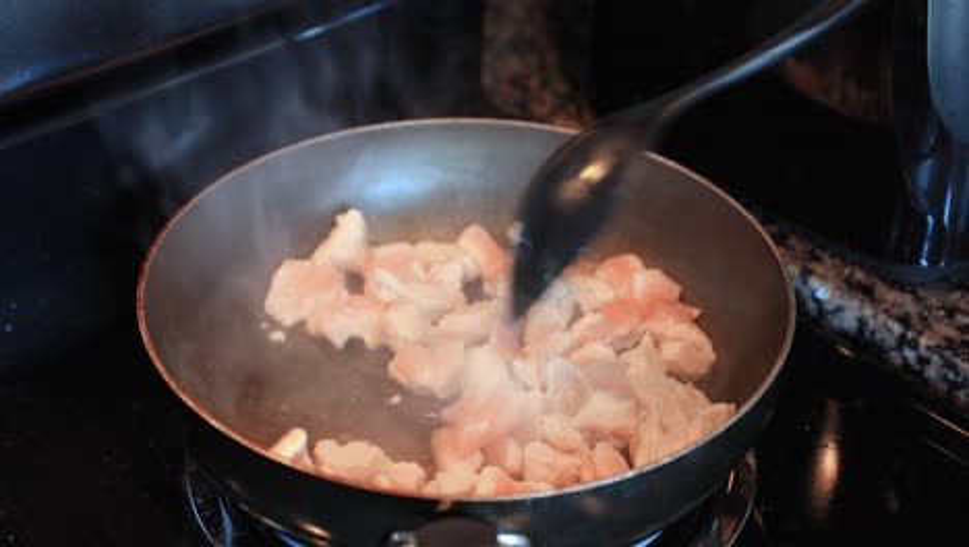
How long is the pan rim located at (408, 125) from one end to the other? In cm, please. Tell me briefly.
I'd say 29 cm.

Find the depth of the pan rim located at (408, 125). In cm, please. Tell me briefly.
That's 68 cm.

